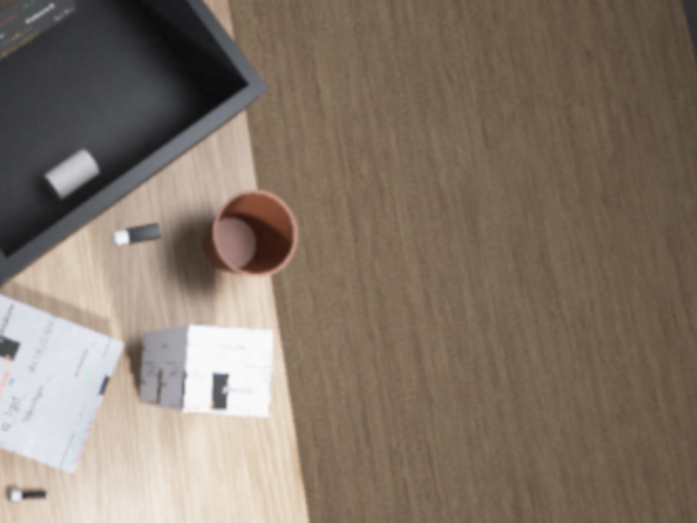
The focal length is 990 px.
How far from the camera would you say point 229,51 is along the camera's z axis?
35.64 inches

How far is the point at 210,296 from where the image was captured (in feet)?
3.278

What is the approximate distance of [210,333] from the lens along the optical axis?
801 millimetres

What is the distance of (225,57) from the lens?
913 millimetres

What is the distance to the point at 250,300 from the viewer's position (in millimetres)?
1015
